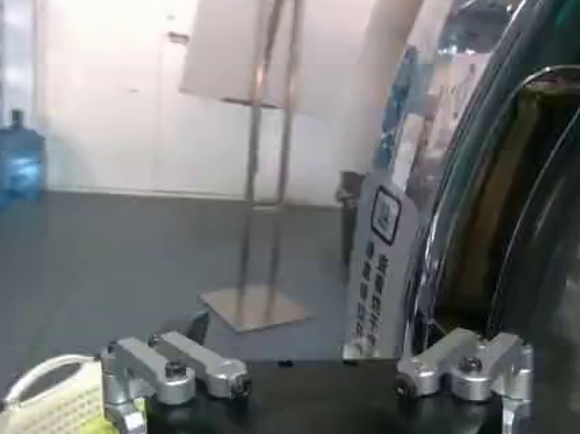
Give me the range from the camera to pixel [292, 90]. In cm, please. 140
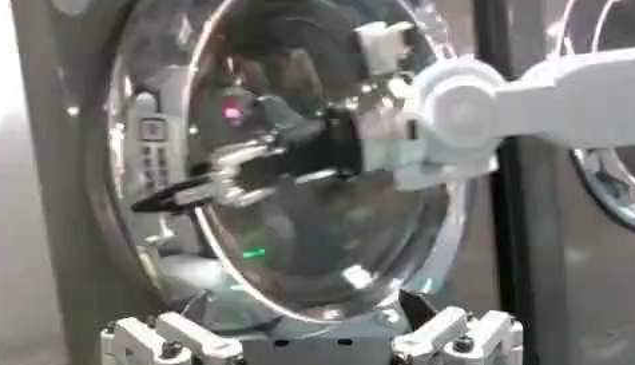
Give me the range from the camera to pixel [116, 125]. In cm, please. 46
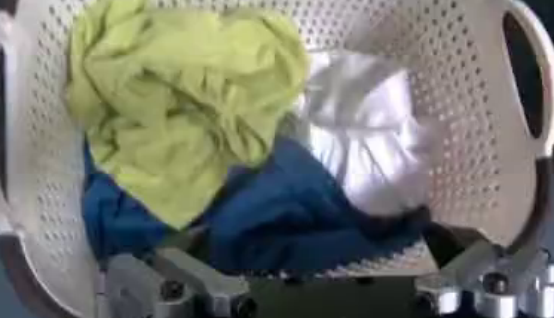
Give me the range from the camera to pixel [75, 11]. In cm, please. 42
